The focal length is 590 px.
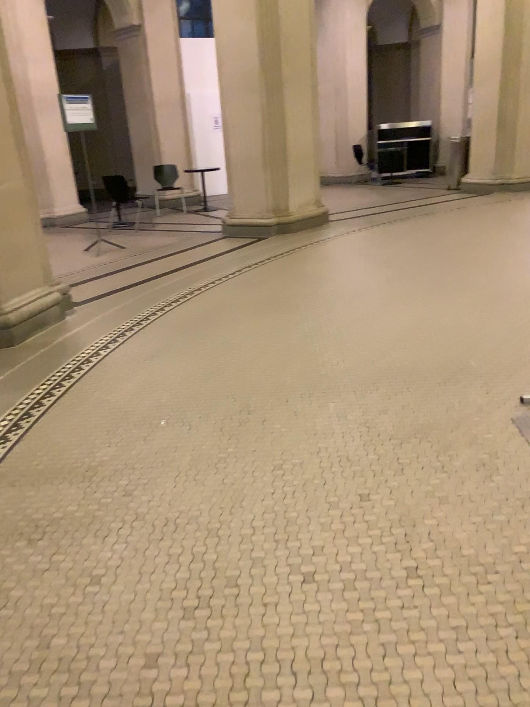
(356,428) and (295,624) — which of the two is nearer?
(295,624)

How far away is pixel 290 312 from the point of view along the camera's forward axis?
173 inches

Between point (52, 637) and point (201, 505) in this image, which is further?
point (201, 505)

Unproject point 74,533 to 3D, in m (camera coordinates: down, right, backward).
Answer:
(0.66, -0.67, -2.08)

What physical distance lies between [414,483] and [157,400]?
1444 millimetres

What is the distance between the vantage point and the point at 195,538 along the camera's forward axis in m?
2.01

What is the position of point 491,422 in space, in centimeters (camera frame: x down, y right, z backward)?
(35, 103, -264)

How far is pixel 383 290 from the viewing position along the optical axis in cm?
478

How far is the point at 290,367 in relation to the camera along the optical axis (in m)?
3.39

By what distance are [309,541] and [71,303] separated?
363 centimetres

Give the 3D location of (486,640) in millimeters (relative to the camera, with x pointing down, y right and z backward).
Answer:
(779, 586, -1547)

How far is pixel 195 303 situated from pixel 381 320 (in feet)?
5.05

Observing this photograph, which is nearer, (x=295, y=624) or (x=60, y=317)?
(x=295, y=624)

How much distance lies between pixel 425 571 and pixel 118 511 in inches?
43.8

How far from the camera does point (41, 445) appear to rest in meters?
2.72

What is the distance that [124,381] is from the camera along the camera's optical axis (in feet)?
11.0

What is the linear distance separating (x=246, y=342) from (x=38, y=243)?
1.88 metres

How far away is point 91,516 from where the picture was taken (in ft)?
7.11

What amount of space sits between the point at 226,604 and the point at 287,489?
2.01 ft

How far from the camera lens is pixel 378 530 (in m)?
2.00

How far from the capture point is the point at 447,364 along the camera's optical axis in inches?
129

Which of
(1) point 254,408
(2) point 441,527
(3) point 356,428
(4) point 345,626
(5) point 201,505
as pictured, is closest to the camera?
(4) point 345,626

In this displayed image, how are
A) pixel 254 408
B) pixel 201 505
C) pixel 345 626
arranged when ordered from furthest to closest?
1. pixel 254 408
2. pixel 201 505
3. pixel 345 626
